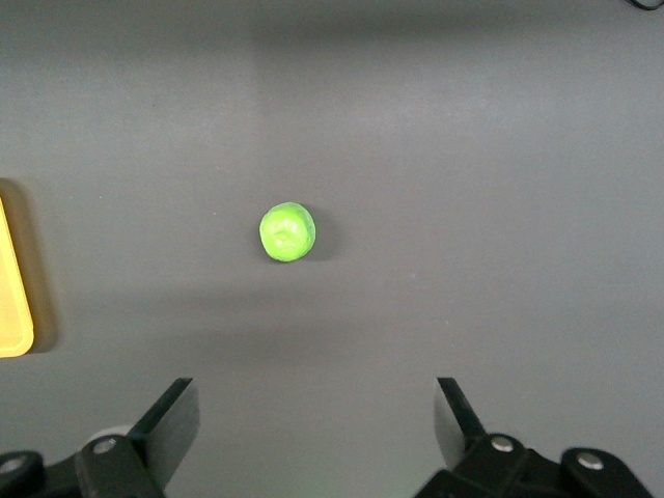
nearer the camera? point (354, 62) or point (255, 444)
point (354, 62)
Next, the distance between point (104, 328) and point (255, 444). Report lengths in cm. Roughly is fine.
30
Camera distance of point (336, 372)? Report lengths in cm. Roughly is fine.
61
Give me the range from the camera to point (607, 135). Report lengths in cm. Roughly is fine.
53
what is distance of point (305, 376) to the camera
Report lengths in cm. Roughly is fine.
61
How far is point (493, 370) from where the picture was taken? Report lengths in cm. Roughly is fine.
60
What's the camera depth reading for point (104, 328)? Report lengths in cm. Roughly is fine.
61
